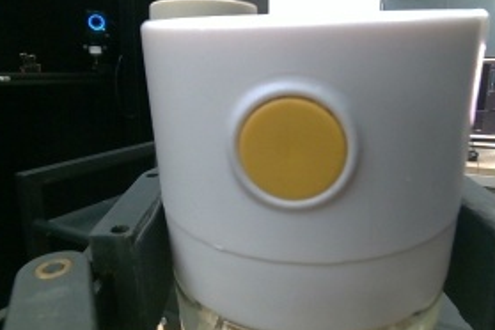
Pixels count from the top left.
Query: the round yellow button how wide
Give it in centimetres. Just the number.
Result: 1.5
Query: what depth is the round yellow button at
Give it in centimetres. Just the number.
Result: 5.5
